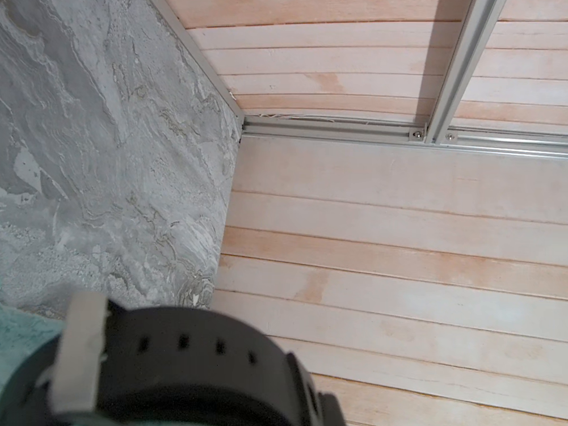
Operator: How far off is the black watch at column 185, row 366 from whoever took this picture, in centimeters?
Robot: 7.1 cm
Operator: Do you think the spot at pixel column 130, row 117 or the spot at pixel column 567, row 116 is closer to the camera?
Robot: the spot at pixel column 130, row 117
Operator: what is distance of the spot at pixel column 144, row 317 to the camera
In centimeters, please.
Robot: 7.9 cm
